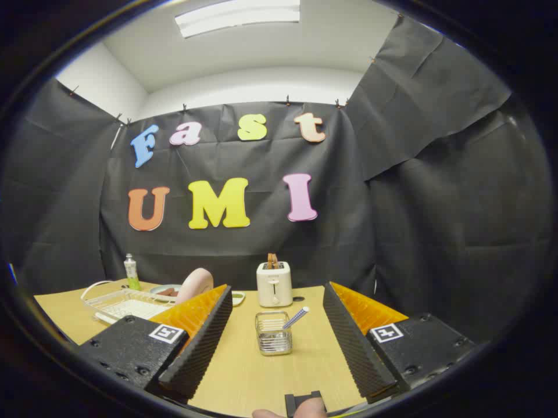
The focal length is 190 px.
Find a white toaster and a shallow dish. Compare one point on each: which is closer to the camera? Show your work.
White toaster: pixel (274, 283), depth ≈ 59.5 cm
Shallow dish: pixel (163, 288), depth ≈ 70.3 cm
Comparison: 59.5 < 70.3
Closer: white toaster
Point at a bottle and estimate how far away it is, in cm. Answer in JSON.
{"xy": [131, 271], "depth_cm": 60.2}
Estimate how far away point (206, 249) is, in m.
0.929
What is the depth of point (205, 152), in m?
1.030
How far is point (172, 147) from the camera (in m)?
1.004
